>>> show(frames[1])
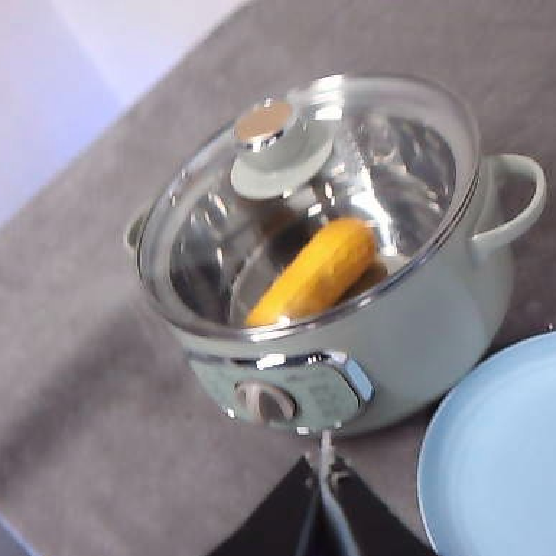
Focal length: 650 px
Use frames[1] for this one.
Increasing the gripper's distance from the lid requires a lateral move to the left.
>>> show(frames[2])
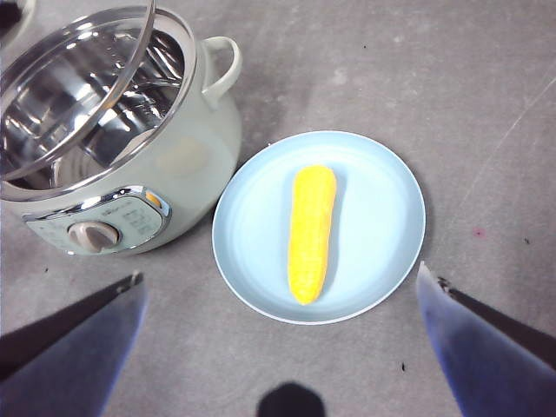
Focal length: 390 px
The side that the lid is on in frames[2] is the left.
